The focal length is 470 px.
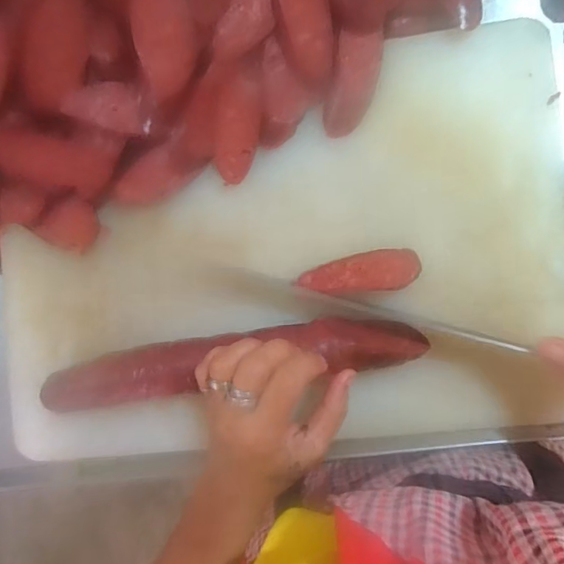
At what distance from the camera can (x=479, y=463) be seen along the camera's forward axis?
32.0 cm

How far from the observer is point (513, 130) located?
0.343 m

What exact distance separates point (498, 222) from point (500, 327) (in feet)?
0.253

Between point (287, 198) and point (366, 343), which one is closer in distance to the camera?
point (366, 343)

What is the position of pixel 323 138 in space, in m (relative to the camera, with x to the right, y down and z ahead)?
(0.032, -0.110, 0.361)

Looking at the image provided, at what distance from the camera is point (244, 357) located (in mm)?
278

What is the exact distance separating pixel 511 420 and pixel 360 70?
0.914ft

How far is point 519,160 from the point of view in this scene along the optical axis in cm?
34.2

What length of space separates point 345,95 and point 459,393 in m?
0.236

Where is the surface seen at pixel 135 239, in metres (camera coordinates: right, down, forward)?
(-0.116, -0.034, 0.370)

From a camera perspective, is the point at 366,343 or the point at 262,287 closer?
the point at 366,343

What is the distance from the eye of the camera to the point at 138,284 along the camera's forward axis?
36.7cm

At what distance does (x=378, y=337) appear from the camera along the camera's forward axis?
0.321m

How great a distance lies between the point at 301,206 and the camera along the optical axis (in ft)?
1.181

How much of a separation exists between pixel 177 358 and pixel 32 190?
17.7 cm

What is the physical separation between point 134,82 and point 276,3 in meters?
0.113

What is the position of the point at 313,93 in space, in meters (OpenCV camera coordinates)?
(0.024, -0.141, 0.354)

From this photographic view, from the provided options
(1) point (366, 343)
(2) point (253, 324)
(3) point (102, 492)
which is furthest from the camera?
(3) point (102, 492)

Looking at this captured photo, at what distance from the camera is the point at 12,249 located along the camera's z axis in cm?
37.6

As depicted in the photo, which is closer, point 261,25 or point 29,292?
point 261,25

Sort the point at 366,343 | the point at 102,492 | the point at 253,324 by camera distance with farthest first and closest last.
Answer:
the point at 102,492 > the point at 253,324 > the point at 366,343

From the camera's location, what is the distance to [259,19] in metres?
0.331

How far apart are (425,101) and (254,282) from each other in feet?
0.611
